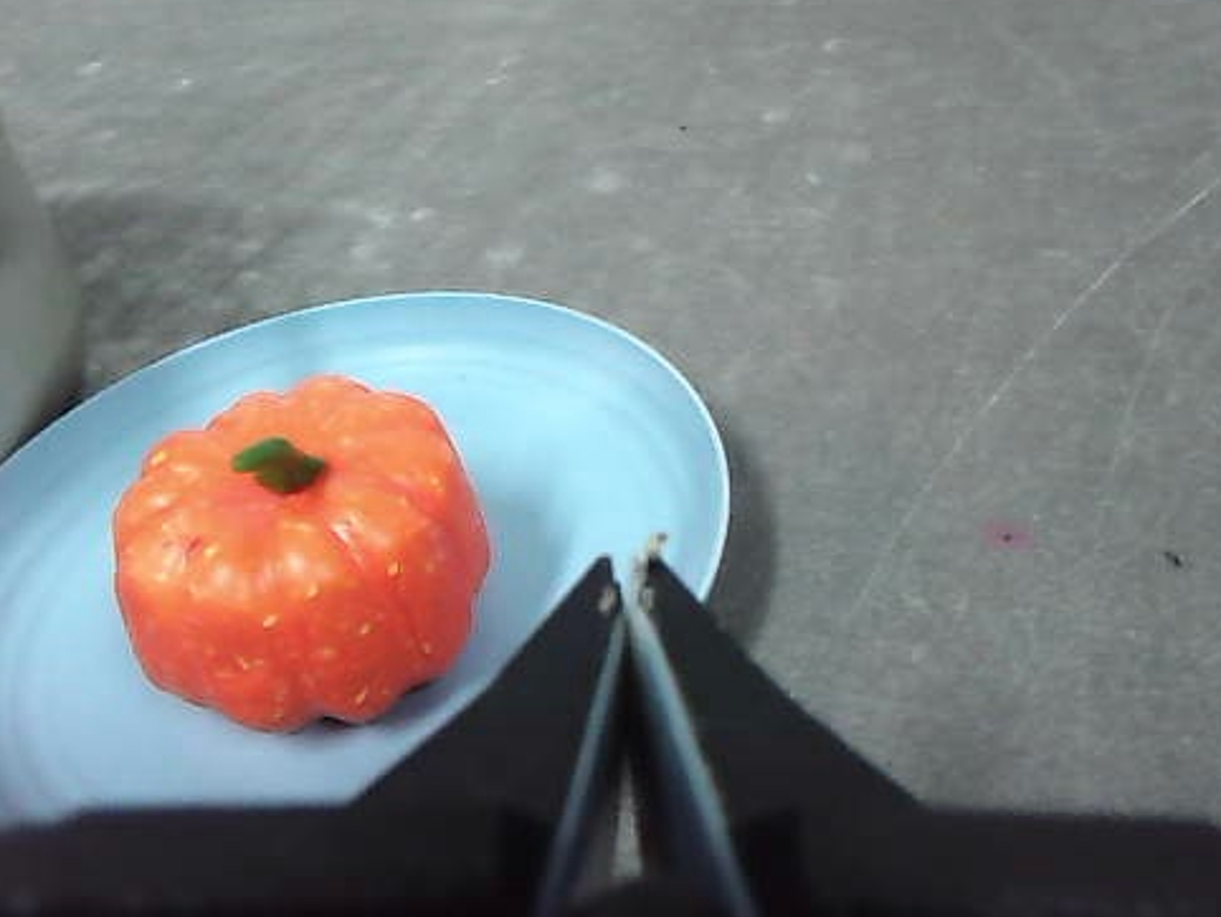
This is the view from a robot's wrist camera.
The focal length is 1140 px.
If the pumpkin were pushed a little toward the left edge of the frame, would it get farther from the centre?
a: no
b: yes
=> b: yes
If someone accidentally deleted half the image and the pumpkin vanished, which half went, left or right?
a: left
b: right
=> a: left
